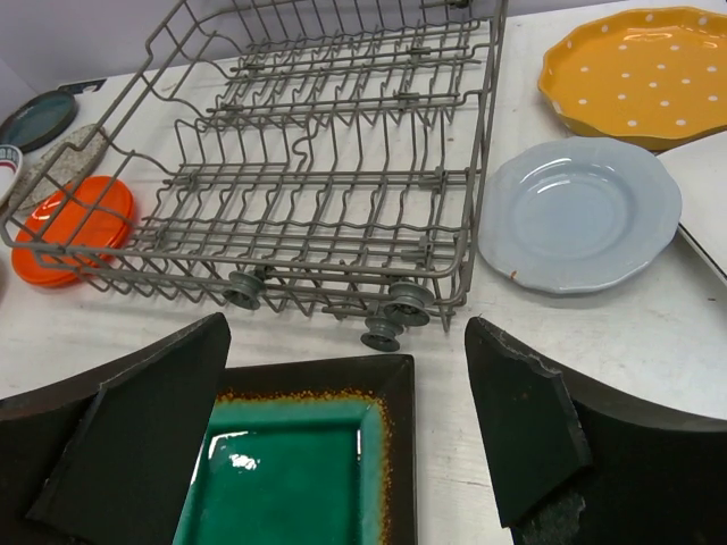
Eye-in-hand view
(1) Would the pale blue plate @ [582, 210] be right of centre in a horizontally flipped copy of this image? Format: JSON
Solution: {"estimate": "no"}
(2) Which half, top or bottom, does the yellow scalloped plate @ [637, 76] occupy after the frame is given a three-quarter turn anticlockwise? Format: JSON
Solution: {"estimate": "bottom"}
